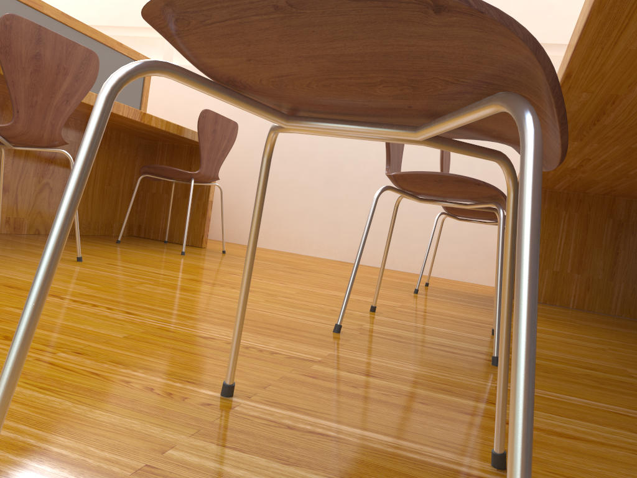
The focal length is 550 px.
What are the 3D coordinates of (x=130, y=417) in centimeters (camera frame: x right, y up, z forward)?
(-22, -21, 64)

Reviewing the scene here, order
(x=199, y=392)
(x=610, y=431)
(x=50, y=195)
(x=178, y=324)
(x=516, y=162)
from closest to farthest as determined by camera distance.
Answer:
1. (x=199, y=392)
2. (x=610, y=431)
3. (x=178, y=324)
4. (x=50, y=195)
5. (x=516, y=162)

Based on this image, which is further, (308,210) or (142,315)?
(308,210)

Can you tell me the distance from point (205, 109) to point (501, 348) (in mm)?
2180

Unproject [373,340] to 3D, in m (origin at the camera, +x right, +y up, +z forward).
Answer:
(0.13, -0.23, 1.27)

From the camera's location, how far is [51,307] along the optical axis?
1.13 metres

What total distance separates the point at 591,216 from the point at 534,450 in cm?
221

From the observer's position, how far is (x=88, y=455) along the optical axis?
535mm

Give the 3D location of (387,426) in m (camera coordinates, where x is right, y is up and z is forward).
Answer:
(0.09, -0.25, 0.73)

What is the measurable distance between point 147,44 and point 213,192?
1922 millimetres

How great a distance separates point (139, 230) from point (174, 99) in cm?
125

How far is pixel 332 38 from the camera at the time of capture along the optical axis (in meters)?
0.34

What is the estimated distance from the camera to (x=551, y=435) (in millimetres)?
790

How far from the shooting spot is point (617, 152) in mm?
1537

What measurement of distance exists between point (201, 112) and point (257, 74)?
7.32ft

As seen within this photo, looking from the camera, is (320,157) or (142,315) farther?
(320,157)

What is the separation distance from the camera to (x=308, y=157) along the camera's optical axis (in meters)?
3.69

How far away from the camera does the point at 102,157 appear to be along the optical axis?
9.34ft

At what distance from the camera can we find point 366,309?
171 centimetres

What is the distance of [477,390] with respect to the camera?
38.2 inches

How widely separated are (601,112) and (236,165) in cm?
295

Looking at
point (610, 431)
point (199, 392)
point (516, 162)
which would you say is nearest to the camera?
point (199, 392)
